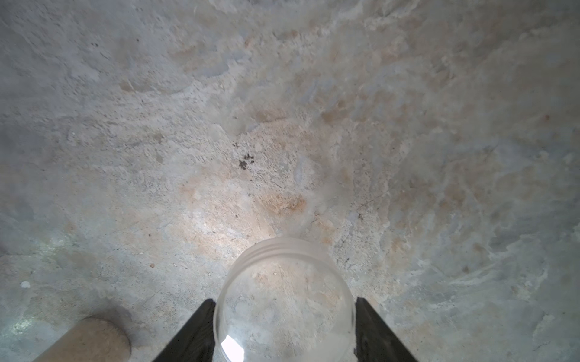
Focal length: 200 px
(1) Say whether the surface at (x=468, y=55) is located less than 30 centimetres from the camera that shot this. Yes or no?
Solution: yes
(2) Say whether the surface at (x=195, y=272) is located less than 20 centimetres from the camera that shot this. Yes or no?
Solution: yes
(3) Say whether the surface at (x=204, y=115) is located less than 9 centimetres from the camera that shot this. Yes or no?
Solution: no
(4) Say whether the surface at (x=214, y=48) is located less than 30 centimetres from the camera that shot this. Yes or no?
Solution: yes
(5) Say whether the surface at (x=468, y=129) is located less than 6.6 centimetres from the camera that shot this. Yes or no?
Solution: no
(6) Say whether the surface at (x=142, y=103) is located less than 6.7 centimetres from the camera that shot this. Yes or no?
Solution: no
